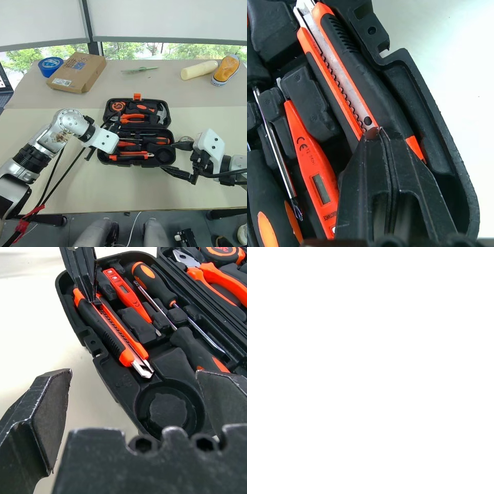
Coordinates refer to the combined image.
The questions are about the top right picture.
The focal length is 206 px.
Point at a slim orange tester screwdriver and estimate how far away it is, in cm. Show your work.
Position in the image: (309, 159)
Endpoints: (300, 172), (329, 161)
Apparent size = √((329 - 300)² + (172 - 161)²) = 31 px
Physical size ≈ 1.7 cm
Distance = focal length · physical size / apparent size = 206 · 1.7 / 31 = 11.3 cm
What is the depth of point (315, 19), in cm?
11.6
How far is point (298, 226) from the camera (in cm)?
12.2
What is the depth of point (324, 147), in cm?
12.1
